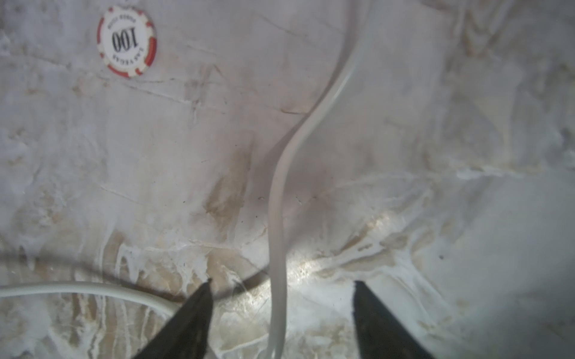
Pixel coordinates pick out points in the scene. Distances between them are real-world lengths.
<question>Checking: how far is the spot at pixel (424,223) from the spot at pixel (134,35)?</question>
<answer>about 8.3 in</answer>
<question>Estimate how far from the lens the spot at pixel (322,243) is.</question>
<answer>about 5.1 in</answer>
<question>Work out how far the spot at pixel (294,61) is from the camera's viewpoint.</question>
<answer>about 4.6 in</answer>
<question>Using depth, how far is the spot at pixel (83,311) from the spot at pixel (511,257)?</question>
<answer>about 12.0 in</answer>
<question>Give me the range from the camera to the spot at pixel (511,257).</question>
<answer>about 4.5 in</answer>
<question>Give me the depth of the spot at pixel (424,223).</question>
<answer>about 4.7 in</answer>
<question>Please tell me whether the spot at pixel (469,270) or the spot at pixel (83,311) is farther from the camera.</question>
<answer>the spot at pixel (83,311)</answer>
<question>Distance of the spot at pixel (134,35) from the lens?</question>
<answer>about 5.0 in</answer>
